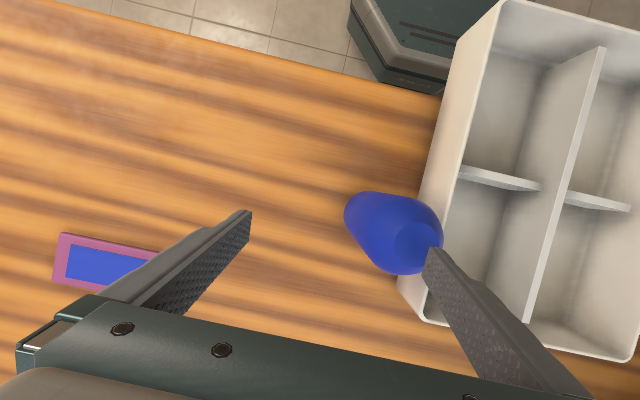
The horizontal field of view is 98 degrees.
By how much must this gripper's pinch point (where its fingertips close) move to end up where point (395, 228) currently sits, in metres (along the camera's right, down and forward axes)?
(0.046, -0.010, 0.012)

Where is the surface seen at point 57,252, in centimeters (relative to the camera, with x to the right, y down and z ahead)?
(-34.9, 7.0, 37.4)

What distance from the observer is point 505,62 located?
0.382m

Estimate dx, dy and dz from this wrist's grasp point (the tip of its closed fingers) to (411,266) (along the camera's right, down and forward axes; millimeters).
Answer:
(58, 19, 11)

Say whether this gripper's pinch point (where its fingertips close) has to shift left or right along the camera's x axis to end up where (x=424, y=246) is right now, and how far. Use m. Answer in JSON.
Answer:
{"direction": "right", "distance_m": 0.067}

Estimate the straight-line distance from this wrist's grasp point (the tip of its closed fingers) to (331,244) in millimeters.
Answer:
192

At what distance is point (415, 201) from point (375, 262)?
0.204ft

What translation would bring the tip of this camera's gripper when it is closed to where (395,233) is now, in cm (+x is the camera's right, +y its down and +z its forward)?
(4.5, -0.6, 1.0)

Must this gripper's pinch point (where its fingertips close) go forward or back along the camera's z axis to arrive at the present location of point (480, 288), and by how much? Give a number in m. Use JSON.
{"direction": "back", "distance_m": 0.060}

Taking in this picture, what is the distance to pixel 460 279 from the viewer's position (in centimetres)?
15.4

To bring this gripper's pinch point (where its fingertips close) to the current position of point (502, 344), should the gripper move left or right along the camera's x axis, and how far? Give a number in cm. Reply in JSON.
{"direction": "right", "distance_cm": 5.7}

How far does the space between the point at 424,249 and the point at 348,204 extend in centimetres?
16.7

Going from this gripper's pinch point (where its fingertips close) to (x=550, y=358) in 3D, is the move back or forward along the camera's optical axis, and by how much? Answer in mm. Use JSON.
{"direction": "back", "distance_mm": 105}

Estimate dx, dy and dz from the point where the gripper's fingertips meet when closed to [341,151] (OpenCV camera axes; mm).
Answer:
(17, -98, 181)

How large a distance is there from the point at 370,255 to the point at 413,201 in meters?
0.059

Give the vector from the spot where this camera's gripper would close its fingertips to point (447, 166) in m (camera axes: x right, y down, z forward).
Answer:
(0.134, -0.070, 0.118)

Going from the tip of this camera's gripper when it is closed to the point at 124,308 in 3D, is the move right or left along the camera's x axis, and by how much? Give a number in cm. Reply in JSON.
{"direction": "left", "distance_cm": 6.3}

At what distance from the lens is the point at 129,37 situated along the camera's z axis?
367 millimetres

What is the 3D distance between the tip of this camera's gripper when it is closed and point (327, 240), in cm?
19.1

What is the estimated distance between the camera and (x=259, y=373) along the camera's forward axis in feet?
0.201
